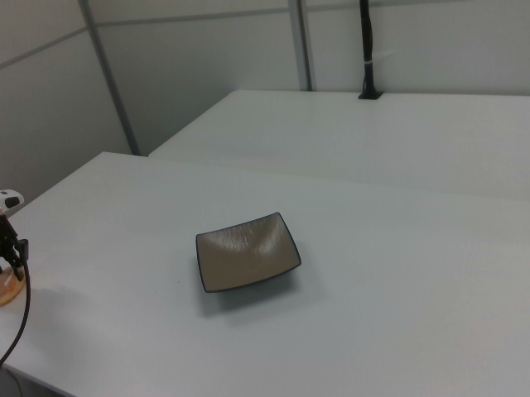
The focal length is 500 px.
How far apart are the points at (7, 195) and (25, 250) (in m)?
0.135
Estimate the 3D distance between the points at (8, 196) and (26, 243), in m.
0.119
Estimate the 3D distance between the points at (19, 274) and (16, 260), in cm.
3.5
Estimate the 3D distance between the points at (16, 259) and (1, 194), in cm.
16.9
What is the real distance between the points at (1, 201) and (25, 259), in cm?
15.4
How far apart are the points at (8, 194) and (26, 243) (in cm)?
12.3
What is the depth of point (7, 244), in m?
1.167
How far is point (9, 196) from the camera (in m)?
1.143
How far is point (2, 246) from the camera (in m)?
1.168
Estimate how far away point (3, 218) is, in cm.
115.3
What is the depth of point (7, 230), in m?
1.162
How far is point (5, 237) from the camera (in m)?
1.160
